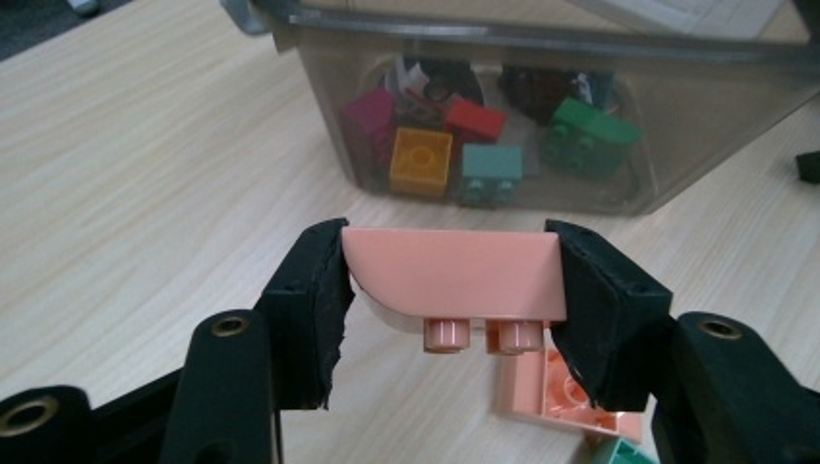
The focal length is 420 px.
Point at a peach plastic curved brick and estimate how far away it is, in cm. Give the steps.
Pixel: (439, 275)
Opposite edges: (351, 271), (562, 277)
Span in pixels = √((562 − 351)² + (277 − 271)²) = 211 px
True span ≈ 4.3 cm
Depth = focal length × true span ÷ span in pixels = 420 × 4.3 ÷ 211 = 8.6 cm
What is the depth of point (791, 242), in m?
0.244
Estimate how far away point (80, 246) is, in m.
0.240
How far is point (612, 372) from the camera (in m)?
0.072
